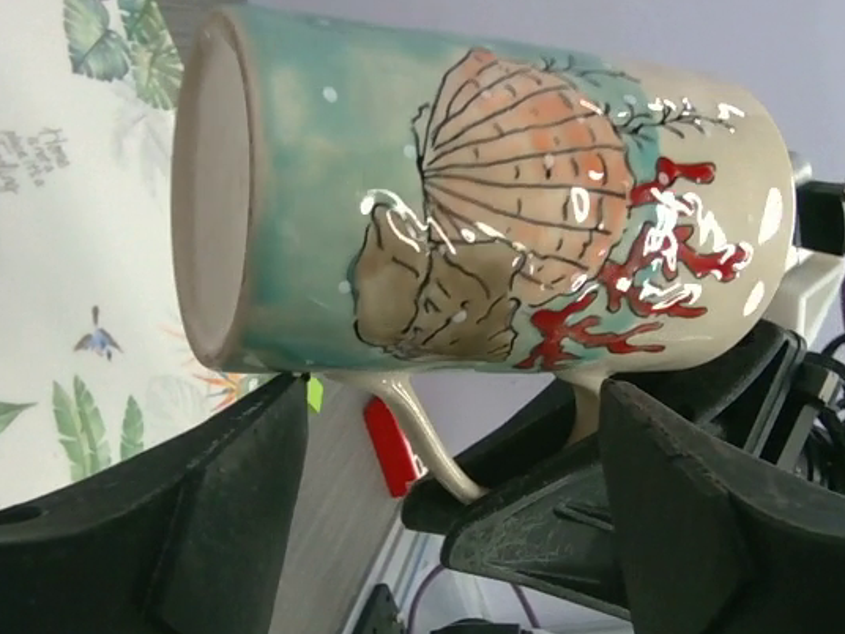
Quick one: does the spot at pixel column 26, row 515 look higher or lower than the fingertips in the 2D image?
lower

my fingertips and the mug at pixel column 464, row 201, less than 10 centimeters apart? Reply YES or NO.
YES

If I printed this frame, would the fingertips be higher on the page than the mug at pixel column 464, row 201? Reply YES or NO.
NO

